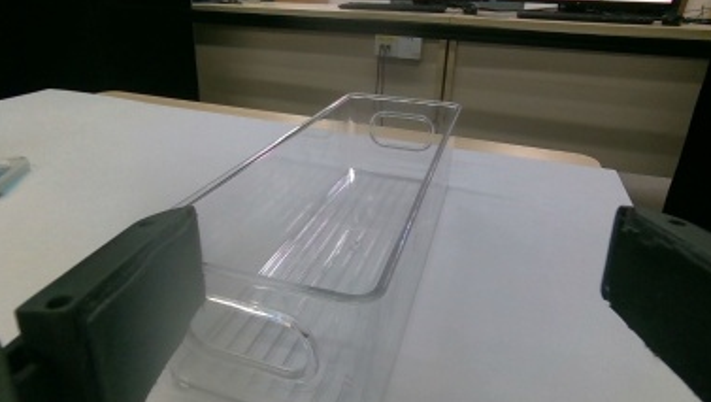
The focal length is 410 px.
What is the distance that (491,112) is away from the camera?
150.5 centimetres

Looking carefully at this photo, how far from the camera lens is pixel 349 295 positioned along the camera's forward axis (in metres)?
0.128

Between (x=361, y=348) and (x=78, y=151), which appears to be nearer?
(x=361, y=348)

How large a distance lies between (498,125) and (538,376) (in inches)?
56.99

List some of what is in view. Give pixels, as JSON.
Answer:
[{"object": "clear plastic bin", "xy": [344, 221]}]

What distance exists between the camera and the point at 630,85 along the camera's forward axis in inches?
52.01

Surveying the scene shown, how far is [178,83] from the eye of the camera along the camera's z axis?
1.431 metres

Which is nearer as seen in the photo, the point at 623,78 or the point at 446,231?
the point at 446,231

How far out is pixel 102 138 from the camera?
45.9 centimetres

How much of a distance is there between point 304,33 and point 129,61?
0.622 m

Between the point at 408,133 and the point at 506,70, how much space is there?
4.060 feet

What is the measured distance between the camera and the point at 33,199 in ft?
1.100

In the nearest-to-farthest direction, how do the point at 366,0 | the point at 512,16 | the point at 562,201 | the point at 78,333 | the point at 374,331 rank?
the point at 78,333 → the point at 374,331 → the point at 562,201 → the point at 512,16 → the point at 366,0

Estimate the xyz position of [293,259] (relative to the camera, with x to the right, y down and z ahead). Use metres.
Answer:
(-0.040, 0.038, 0.271)

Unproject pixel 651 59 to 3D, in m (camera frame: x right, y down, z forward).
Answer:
(0.947, -0.452, 1.267)

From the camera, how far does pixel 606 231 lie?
11.86 inches

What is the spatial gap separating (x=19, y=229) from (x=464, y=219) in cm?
32.4

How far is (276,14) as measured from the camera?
3.969 ft
